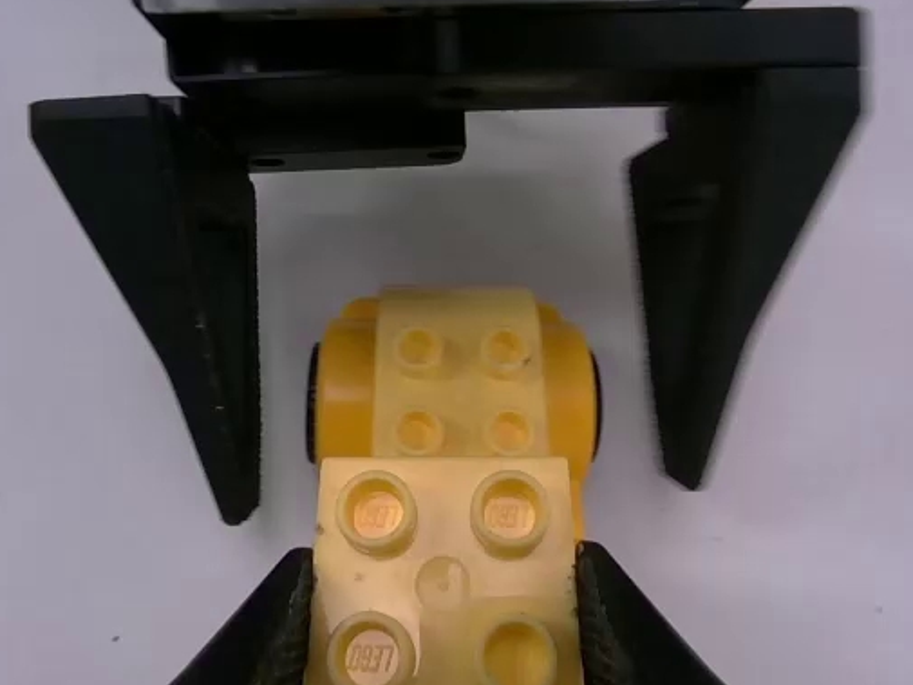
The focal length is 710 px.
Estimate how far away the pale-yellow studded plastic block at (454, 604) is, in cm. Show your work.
True size ≈ 3.1 cm
Opposite edges: (313, 604), (574, 604)
Apparent size = 574 - 313 = 261 px
Depth = focal length · true size / apparent size = 710 · 3.1 / 261 = 8.4 cm
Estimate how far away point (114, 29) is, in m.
0.222
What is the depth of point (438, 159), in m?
0.146
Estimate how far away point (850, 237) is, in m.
0.200
